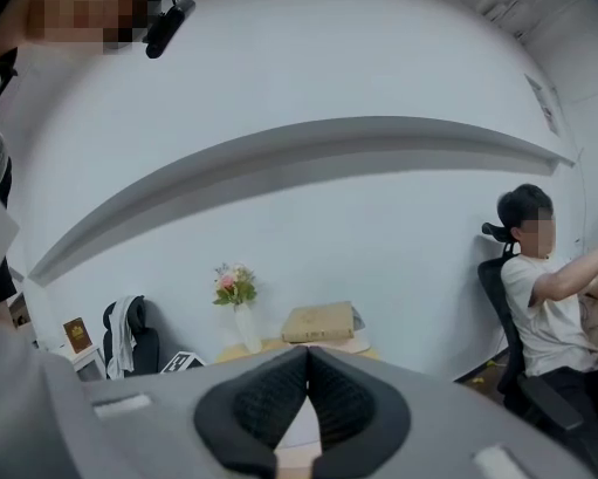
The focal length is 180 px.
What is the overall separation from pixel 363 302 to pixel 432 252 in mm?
394

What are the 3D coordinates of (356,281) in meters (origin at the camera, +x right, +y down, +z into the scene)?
(0.235, 0.170, 0.684)

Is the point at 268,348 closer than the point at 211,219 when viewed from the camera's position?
Yes

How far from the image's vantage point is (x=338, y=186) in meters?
0.683

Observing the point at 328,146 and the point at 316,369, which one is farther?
the point at 328,146

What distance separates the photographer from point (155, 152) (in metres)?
0.535

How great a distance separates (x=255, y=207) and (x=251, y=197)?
47mm

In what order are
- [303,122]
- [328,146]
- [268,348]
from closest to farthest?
1. [303,122]
2. [268,348]
3. [328,146]

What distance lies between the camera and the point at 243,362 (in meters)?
0.077

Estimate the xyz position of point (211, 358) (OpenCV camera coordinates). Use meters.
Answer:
(-0.442, 0.576, 0.706)

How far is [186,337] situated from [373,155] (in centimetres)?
119.9

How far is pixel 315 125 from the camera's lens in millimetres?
550

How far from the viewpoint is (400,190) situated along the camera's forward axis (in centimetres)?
67.7

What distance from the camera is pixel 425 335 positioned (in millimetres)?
680

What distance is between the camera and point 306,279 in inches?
27.14

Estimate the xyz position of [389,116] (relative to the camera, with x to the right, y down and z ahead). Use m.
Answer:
(0.306, -0.437, 0.517)

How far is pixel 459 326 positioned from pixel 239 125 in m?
1.355

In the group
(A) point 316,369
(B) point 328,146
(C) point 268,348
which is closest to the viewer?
(A) point 316,369

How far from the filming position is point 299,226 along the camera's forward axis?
68.7 centimetres

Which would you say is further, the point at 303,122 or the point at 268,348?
the point at 268,348

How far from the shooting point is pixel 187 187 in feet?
2.281

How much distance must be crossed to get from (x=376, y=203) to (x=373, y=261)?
0.240 m

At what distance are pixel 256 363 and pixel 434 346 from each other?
1068 mm
